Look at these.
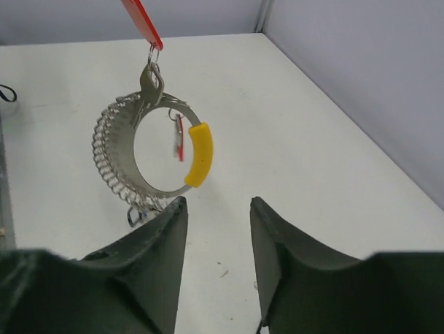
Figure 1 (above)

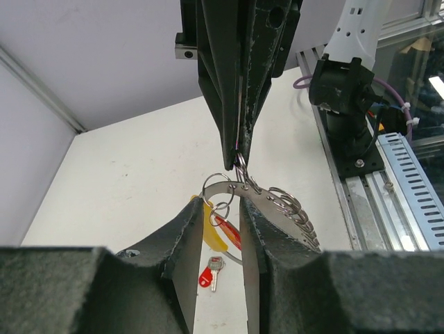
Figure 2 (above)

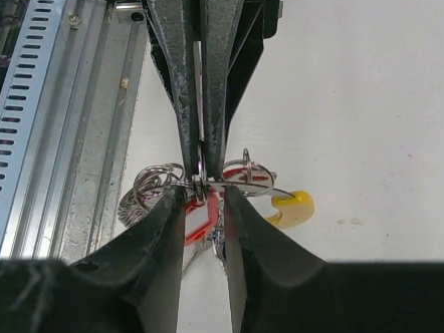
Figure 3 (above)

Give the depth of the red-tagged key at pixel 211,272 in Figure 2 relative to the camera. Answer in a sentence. The red-tagged key at pixel 211,272 in Figure 2 has a depth from the camera of 42.2 cm.
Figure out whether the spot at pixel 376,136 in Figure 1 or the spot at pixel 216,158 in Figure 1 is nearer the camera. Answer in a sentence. The nearer to the camera, of the spot at pixel 216,158 in Figure 1 and the spot at pixel 376,136 in Figure 1, is the spot at pixel 216,158 in Figure 1.
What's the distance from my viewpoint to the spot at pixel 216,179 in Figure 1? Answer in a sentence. The spot at pixel 216,179 in Figure 1 lies at roughly 49.0 cm from the camera.
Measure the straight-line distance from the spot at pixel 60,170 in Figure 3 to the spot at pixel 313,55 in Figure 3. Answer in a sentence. The actual distance between the spot at pixel 60,170 in Figure 3 and the spot at pixel 313,55 in Figure 3 is close to 26.1 cm.
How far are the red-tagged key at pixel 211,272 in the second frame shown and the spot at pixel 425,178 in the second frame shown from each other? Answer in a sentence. The distance separating the red-tagged key at pixel 211,272 in the second frame shown and the spot at pixel 425,178 in the second frame shown is roughly 34.8 cm.
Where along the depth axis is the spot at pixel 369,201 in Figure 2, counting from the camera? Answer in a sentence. The spot at pixel 369,201 in Figure 2 appears at a camera distance of 40.8 cm.
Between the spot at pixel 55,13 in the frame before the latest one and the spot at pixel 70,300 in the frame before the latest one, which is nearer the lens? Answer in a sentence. In the comparison between the spot at pixel 70,300 in the frame before the latest one and the spot at pixel 55,13 in the frame before the latest one, the closer to the camera is the spot at pixel 70,300 in the frame before the latest one.
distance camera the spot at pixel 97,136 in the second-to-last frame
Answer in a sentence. The spot at pixel 97,136 in the second-to-last frame appears at a camera distance of 80.5 cm.
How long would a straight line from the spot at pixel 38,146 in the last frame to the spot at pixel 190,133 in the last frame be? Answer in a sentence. In the real scene, the spot at pixel 38,146 in the last frame and the spot at pixel 190,133 in the last frame are separated by 25.5 cm, point to point.
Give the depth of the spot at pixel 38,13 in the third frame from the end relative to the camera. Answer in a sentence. Along the camera's viewing axis, the spot at pixel 38,13 in the third frame from the end is 63.3 cm out.
